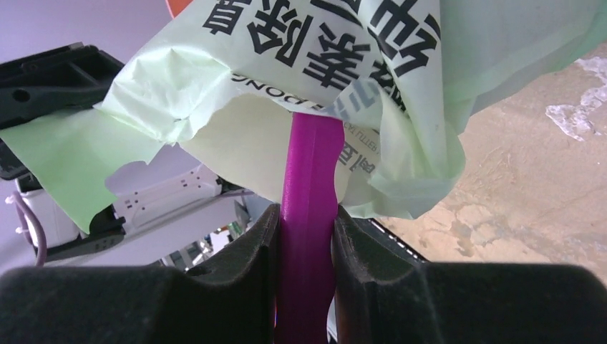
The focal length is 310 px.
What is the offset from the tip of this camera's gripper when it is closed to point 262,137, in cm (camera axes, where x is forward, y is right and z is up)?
(0.1, -2.1, 3.4)

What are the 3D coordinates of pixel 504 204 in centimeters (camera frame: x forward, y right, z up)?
(29.6, 18.7, -2.6)

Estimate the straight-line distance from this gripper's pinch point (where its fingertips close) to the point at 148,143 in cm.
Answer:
11.6

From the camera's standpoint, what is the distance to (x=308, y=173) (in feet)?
0.394

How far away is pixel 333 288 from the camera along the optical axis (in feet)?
0.361

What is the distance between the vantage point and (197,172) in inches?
25.10

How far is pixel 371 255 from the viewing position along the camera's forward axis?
0.084 metres

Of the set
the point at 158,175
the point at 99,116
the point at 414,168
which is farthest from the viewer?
the point at 158,175

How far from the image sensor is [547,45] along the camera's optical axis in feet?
0.453

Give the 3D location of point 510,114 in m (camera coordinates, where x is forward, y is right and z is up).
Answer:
(0.257, 0.168, 0.052)

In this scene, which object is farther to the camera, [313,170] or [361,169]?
[361,169]

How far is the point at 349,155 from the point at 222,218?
109.6cm

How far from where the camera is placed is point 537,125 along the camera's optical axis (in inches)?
9.56

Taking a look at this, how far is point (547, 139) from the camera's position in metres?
0.241

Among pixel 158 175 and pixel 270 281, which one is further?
pixel 158 175

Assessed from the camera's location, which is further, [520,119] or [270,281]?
[520,119]

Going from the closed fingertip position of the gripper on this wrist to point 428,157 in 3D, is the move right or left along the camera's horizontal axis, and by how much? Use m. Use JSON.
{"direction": "right", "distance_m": 0.046}

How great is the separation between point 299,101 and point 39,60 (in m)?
0.218

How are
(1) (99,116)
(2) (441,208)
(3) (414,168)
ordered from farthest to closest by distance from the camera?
(2) (441,208)
(1) (99,116)
(3) (414,168)

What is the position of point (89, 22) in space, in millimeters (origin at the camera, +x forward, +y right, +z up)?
(663, -476, 334)

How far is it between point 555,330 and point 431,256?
42.1 cm

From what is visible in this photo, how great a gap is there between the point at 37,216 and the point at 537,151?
1.864ft

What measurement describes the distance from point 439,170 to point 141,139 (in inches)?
6.94

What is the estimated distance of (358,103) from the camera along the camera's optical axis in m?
0.125

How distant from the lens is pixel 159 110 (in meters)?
0.166

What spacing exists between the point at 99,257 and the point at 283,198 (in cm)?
100.6

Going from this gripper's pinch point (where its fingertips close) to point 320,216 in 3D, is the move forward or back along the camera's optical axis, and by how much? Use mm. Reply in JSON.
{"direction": "back", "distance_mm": 33}
